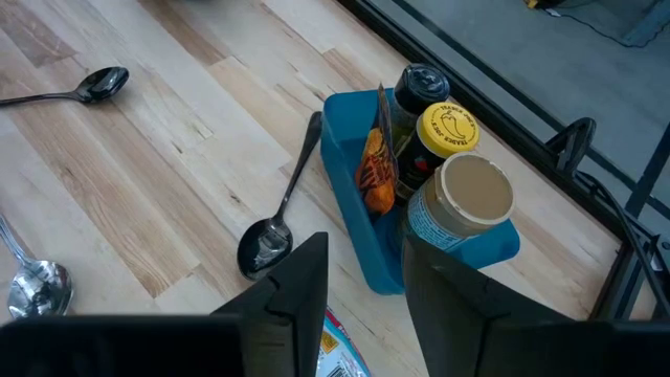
Tell me which way, left or right, the TCP should go for the black lid at (422, 87). Reply in plain English. right
How far above or below the gripper's pointing line is the black metal frame rail at (618, 297) in the wrist camera image? Roughly is fine. Reply in plain English. Just 17 cm down.
Gripper frame: the black lid at (422, 87)'s up/down offset from the tool axis? Roughly is fine. Reply in plain English. Offset is 4 cm up.
In this picture, the black metal frame rail at (618, 297) is left of the gripper or right? Reply in plain English. Right!
Looking down the gripper's axis, how far ahead of the tips is the blue bin at (350, 108)? Roughly is fine. Reply in plain English. 25 cm or so.
Is my end effector aligned on the blue bin at (350, 108) inside 3 cm? yes
Is the gripper going to be short of the black lid at (422, 87) even after moving 10 cm in the direction it points? yes
